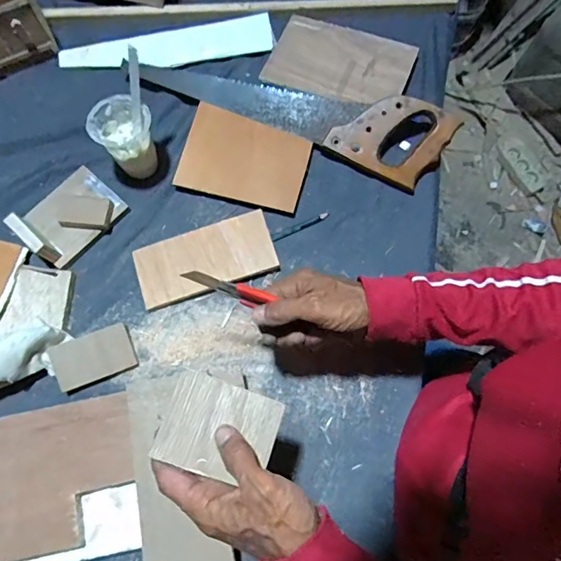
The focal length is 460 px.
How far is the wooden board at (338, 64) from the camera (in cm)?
64.7
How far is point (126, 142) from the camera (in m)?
0.544
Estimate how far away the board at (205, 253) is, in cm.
57.2
